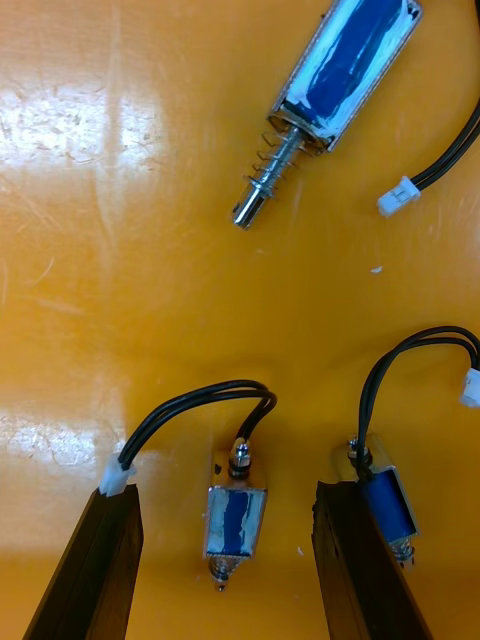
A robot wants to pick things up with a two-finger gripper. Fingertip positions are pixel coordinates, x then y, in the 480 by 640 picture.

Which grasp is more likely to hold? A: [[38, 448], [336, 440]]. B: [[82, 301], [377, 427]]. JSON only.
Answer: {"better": "A", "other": "misses"}

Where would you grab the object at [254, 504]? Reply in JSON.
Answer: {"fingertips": [[167, 492], [294, 496]]}

